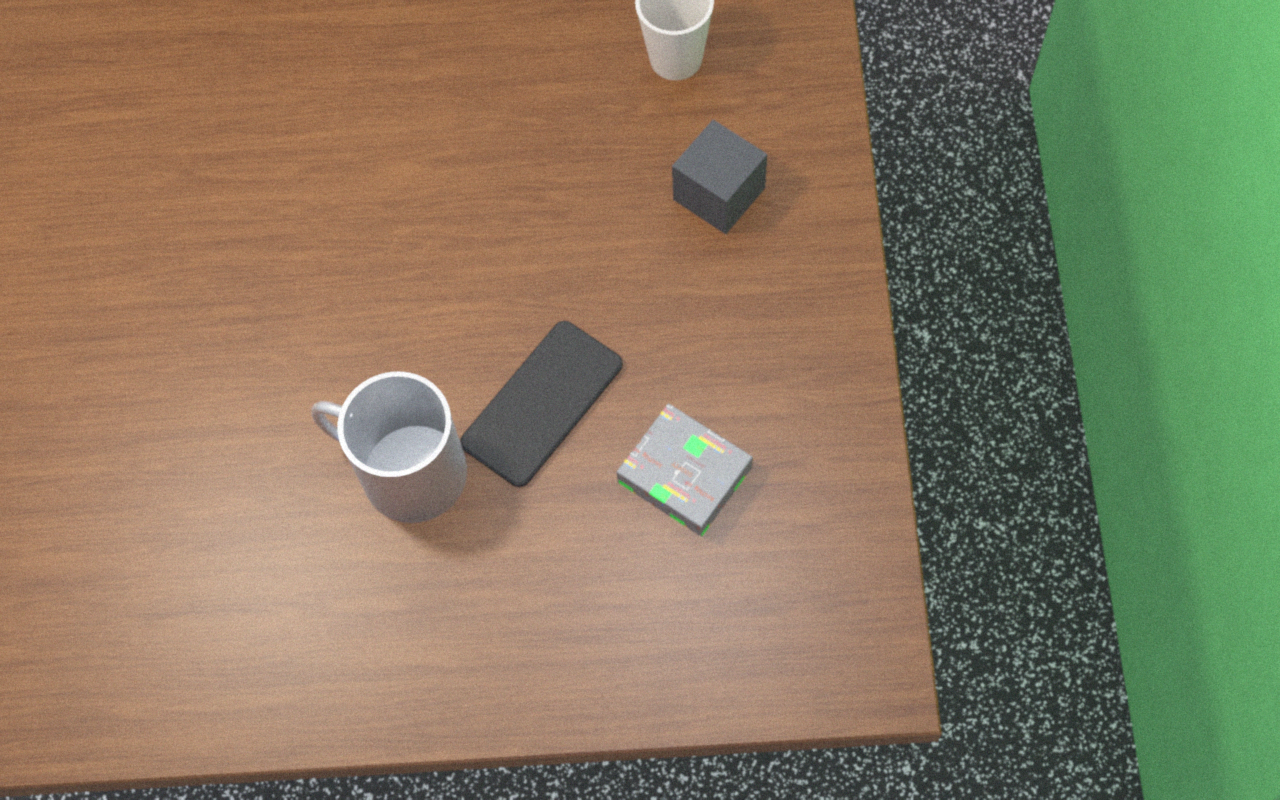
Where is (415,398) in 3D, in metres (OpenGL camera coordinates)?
(-0.179, 0.001, -1.443)

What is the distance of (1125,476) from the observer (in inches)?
83.51

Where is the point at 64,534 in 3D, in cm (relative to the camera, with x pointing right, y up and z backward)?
(-46.8, -10.9, -147.5)

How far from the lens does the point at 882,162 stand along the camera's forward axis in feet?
8.134

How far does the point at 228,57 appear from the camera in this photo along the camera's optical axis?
65.12 inches

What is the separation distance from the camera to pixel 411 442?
1493mm

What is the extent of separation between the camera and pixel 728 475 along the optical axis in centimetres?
144.9

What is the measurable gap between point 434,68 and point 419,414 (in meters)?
0.354

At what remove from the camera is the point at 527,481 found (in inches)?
57.98

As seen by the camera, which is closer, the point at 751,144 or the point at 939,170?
the point at 751,144

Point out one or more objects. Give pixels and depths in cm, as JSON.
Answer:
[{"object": "phone", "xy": [541, 403], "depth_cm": 149.8}, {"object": "cup", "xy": [676, 46], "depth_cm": 156.7}]

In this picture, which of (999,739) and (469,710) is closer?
(469,710)

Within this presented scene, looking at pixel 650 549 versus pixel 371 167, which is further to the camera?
pixel 371 167

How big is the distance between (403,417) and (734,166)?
0.347 meters

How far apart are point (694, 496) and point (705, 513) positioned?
0.66 inches

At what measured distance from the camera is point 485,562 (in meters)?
1.453

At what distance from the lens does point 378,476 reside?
1.376 m

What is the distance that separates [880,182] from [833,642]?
3.837 feet
